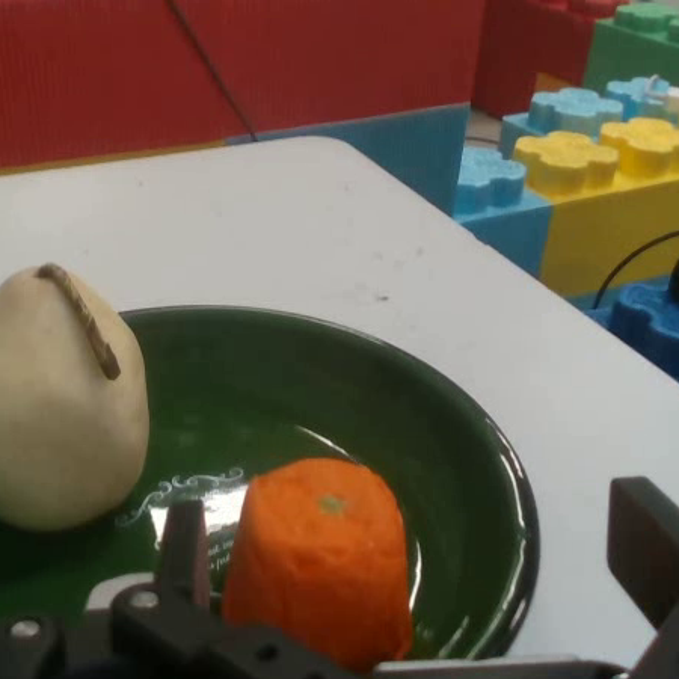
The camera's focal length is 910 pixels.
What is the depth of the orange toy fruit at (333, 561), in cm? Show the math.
True span ≈ 5.1 cm
Edge pixels: (235, 539), (407, 579)
Apparent span = sqrt((407 - 235)^2 + (579 - 539)^2) = 177 px
Distance = focal length * true span / apparent span = 910 * 5.1 / 177 = 26.2 cm
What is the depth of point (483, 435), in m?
0.33
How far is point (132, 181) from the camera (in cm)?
58.7
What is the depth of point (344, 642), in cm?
25.4
